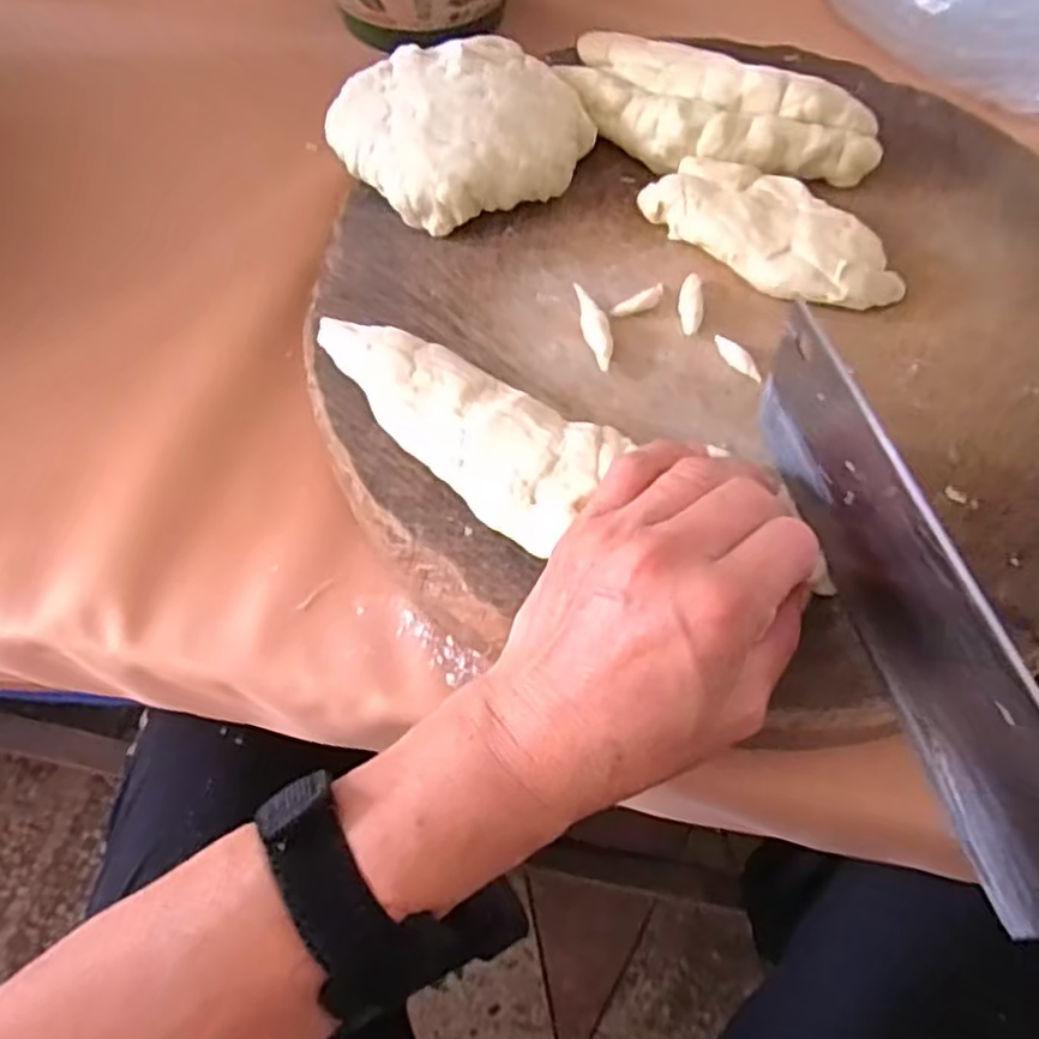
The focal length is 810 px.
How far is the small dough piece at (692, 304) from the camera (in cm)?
33.9
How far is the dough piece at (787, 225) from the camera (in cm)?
35.0
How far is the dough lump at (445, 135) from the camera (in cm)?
36.8
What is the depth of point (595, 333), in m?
0.331
